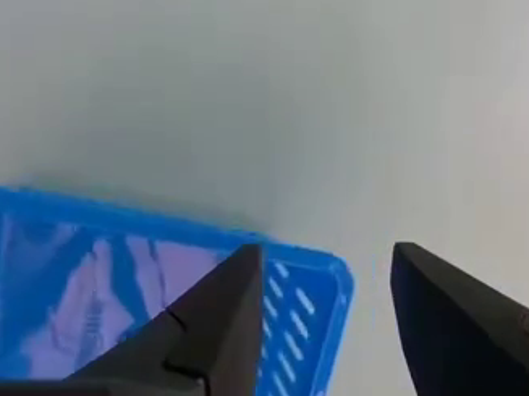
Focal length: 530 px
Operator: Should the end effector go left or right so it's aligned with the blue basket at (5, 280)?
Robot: Left.
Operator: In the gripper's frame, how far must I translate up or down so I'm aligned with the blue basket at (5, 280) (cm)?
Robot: It's 3 cm down in the gripper's frame.
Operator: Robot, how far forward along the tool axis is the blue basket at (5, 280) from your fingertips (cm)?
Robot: About 5 cm, forward only.
